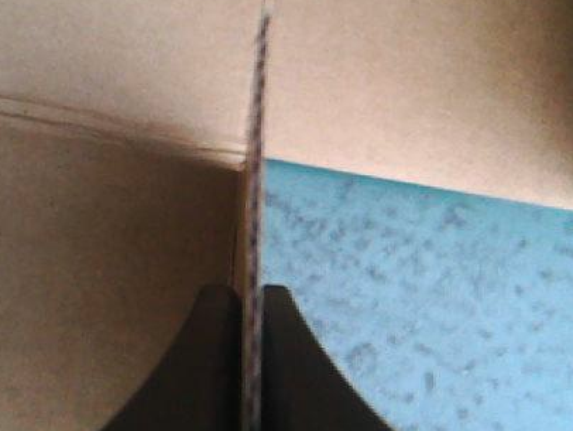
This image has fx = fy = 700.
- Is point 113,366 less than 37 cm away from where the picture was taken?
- yes
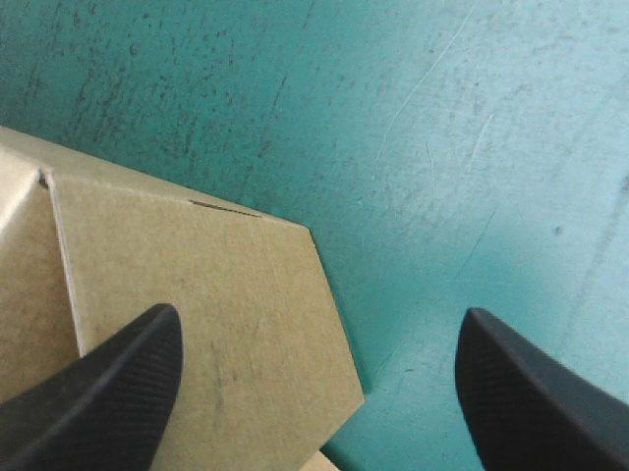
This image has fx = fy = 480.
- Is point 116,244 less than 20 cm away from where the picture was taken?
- yes
